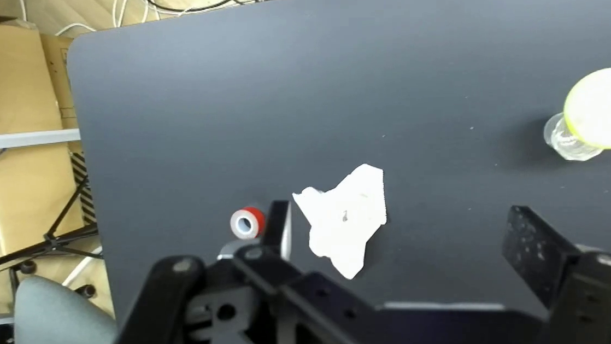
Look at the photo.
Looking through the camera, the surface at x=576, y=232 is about 51.7 cm away.
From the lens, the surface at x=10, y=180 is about 146.0 cm away.
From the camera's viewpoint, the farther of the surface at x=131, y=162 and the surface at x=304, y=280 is the surface at x=131, y=162.
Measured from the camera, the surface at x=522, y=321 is 9.0 cm away.
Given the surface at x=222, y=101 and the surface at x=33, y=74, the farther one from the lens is the surface at x=33, y=74.
